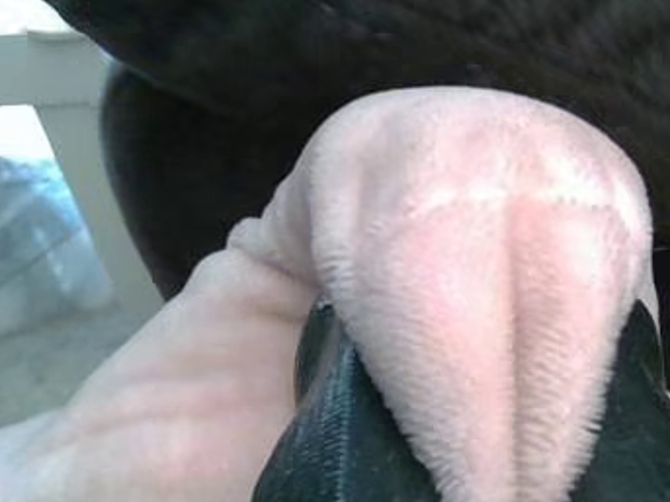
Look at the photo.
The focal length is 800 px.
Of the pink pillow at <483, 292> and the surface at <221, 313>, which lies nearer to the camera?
The pink pillow at <483, 292>
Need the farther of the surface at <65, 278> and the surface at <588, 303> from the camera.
The surface at <65, 278>
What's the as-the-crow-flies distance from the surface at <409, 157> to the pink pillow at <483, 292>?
0.016 m
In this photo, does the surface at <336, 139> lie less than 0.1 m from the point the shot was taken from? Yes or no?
Yes
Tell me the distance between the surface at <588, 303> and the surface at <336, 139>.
0.035 m
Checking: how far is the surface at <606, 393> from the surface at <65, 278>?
0.815 m
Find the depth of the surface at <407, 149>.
0.073 m
